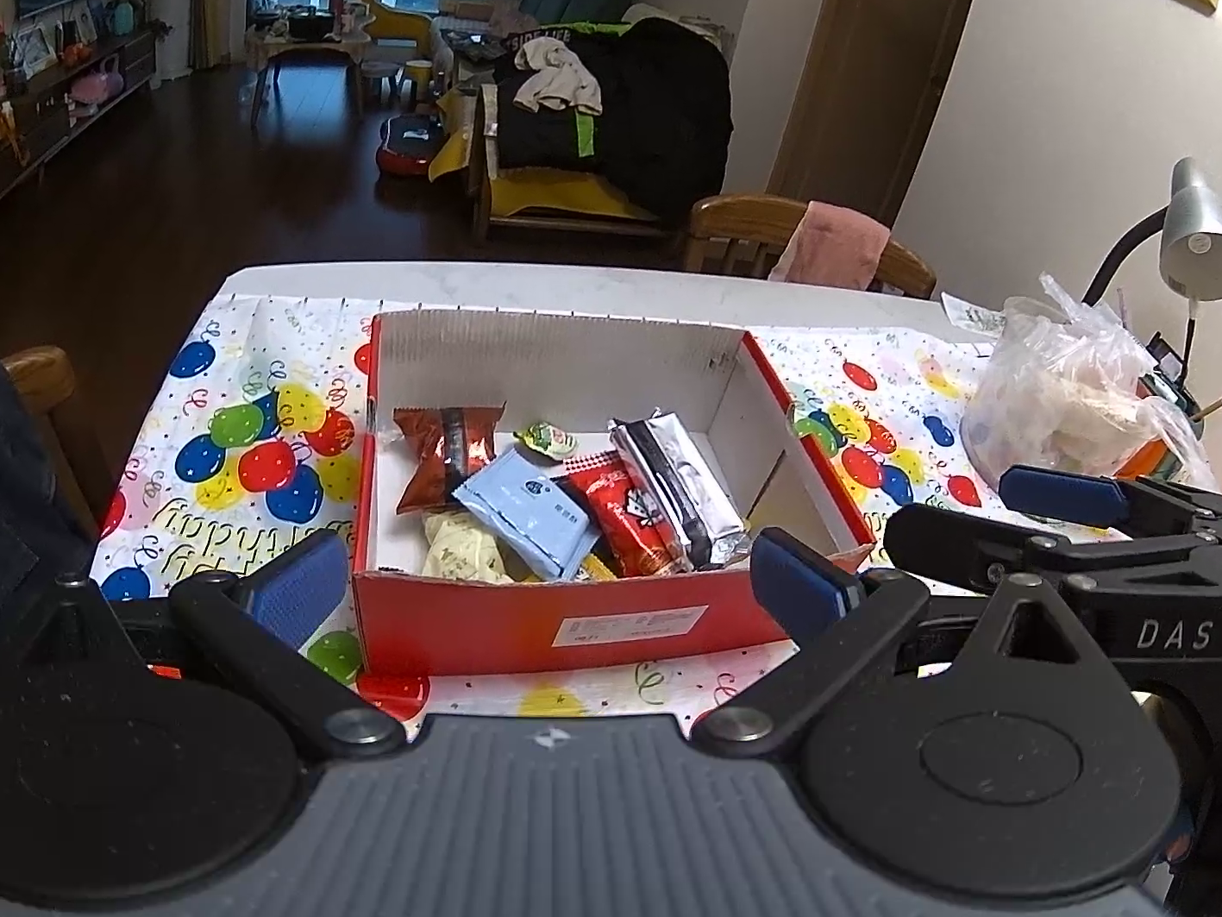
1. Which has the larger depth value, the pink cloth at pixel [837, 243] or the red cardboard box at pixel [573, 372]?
the pink cloth
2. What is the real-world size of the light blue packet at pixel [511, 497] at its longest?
0.084 metres
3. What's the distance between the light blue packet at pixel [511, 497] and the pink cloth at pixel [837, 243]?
0.819 metres
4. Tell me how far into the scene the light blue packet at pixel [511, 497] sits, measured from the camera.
0.388 metres
